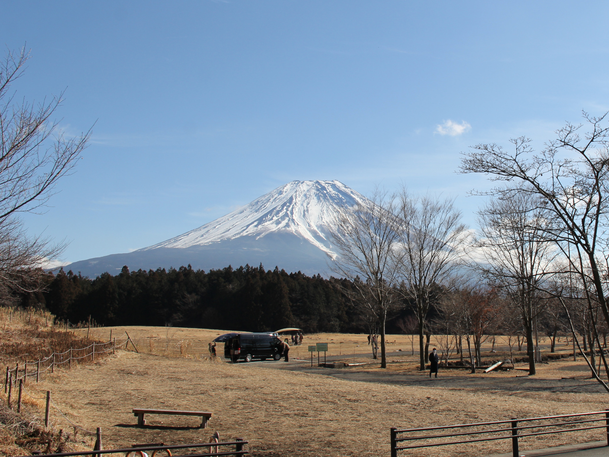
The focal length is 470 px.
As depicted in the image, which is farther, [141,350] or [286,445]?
[141,350]

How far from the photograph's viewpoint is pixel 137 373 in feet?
60.3

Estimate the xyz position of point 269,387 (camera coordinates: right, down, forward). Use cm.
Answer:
(-116, 522, 1542)

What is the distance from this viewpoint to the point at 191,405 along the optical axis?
12578mm

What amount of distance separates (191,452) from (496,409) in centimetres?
763

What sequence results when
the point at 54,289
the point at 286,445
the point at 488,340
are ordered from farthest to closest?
the point at 54,289, the point at 488,340, the point at 286,445

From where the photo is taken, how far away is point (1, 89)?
27.1 feet

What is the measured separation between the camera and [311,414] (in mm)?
11328

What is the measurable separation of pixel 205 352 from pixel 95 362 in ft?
52.8

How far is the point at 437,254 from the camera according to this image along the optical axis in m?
25.2

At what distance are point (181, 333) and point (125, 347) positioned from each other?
2687cm

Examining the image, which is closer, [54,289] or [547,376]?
[547,376]

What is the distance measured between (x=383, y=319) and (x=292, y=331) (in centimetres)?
3749

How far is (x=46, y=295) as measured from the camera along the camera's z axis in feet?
230

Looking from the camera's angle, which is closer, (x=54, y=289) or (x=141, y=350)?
(x=141, y=350)

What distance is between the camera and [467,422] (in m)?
10.3

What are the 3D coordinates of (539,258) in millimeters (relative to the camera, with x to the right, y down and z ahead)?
(10395, 1316, 20797)

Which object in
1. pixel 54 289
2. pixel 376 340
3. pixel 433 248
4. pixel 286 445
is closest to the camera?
pixel 286 445

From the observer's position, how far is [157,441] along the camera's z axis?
912 cm

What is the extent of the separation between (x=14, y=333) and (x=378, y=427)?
59.8 feet

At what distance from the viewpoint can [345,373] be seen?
73.8ft

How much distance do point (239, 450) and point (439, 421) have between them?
618 cm

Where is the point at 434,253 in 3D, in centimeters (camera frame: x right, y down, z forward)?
(697, 136, 2517)
